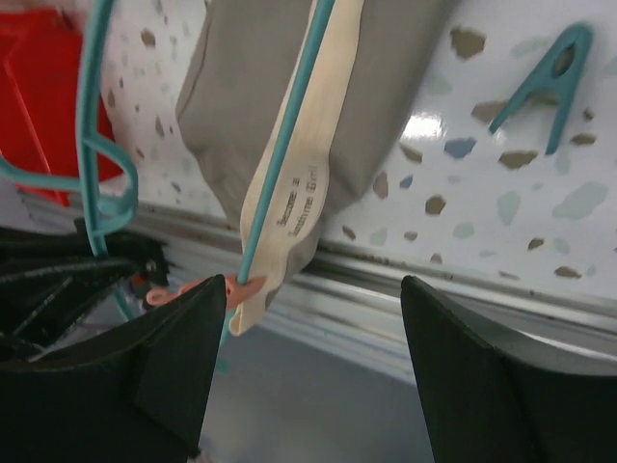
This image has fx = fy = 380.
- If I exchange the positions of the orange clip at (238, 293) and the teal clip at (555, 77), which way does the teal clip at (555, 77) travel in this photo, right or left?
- Left.
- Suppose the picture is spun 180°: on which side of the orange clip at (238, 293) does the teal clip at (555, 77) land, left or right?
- Left.
